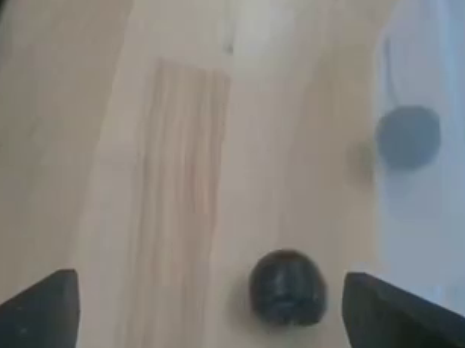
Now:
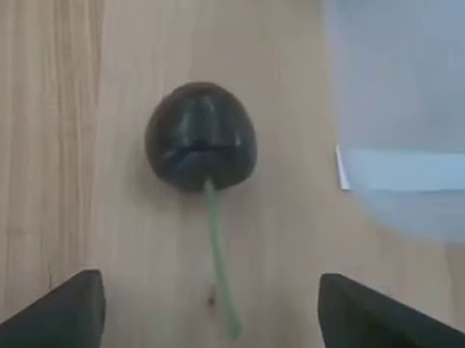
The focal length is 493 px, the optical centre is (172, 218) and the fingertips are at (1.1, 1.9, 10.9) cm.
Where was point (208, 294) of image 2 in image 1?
out of view
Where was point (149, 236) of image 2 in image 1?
out of view
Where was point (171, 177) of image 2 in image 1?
[265, 314]
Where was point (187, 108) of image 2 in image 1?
[280, 268]
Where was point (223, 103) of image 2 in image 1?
[306, 268]
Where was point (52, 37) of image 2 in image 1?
[182, 194]
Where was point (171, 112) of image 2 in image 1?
[269, 269]
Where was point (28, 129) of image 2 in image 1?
[161, 263]
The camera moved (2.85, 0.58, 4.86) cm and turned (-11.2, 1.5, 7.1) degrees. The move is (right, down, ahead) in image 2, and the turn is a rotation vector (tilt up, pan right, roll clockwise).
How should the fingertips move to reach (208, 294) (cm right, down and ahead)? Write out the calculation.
Same point in image 1: out of view, so can't triangulate
Depth ≈ 10.7 cm
Right of the camera = (x - centre x) × depth / focal length = (208 - 172) × 10.7 / 493 = 0.8 cm
Down from the camera = (y - centre y) × depth / focal length = (294 - 218) × 10.7 / 493 = 1.6 cm
From the fingertips = (right, down, depth) - fingertips = (0.8, 1.6, 10.7) - (1.1, 1.9, 10.9) = (-0.3, -0.3, -0.2) cm
If I closed now, would that point be between the fingertips? yes
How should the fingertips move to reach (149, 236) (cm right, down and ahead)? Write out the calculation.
Same point in image 1: out of view, so can't triangulate
Depth ≈ 10.8 cm
Right of the camera = (x - centre x) × depth / focal length = (149 - 172) × 10.8 / 493 = -0.5 cm
Down from the camera = (y - centre y) × depth / focal length = (236 - 218) × 10.8 / 493 = 0.4 cm
From the fingertips = (right, down, depth) - fingertips = (-0.5, 0.4, 10.8) - (1.1, 1.9, 10.9) = (-1.6, -1.5, -0.1) cm
If I closed now, would that point be between the fingertips? maybe
